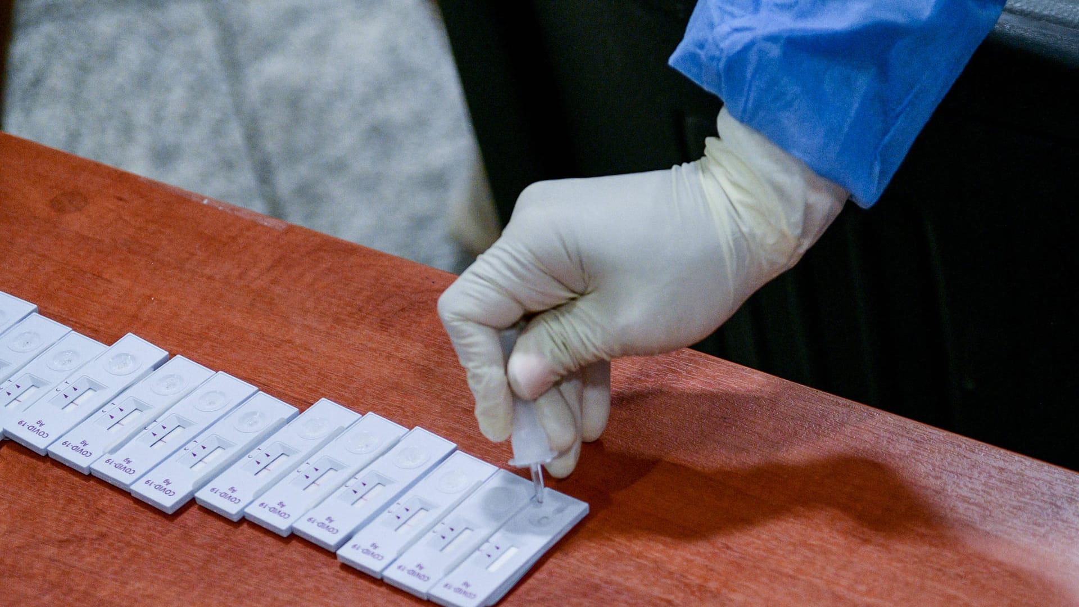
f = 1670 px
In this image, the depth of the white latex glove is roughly 24.7 inches.
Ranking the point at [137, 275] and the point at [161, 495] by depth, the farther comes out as the point at [137, 275].
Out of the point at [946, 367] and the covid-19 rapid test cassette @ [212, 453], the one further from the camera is the point at [946, 367].
